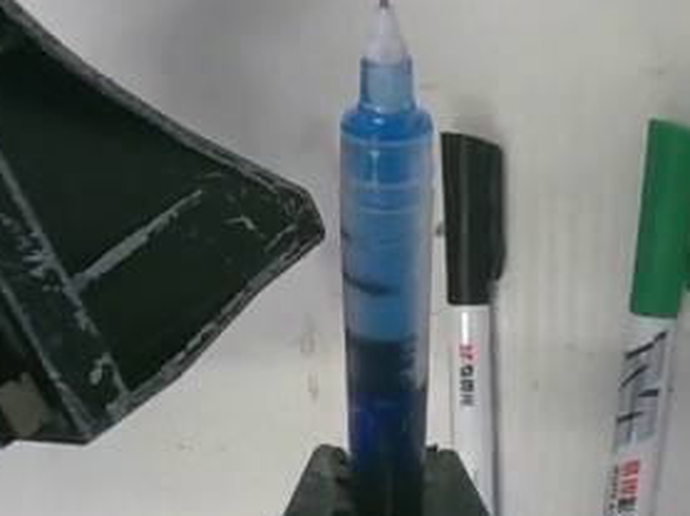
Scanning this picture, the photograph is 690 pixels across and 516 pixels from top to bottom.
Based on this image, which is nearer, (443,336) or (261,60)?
(443,336)

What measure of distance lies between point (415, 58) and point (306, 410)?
0.101 m

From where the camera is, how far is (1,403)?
0.493ft

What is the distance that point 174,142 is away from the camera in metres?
0.193

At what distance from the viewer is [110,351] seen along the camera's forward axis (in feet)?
0.561

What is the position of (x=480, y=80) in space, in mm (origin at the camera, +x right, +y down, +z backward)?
(33, -43, -240)

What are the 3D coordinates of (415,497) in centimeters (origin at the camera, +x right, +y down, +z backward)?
(0.9, 3.0, -11.8)

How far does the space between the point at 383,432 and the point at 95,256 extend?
0.274 feet

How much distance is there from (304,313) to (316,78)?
6.4 centimetres

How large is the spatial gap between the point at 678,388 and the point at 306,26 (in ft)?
0.454

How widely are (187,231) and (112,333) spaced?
0.028 meters

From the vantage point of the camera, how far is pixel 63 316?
0.512ft

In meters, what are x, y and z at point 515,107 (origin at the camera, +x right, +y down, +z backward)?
(0.041, -0.035, -0.234)

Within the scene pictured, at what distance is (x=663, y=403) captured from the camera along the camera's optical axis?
0.680 ft

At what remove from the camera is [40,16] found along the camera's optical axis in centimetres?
33.6

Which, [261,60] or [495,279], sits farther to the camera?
[261,60]

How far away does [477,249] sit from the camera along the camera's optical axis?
23.1 cm

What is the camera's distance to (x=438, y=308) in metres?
0.248

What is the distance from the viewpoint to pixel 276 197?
0.695 ft

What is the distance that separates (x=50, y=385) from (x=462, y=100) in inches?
5.13
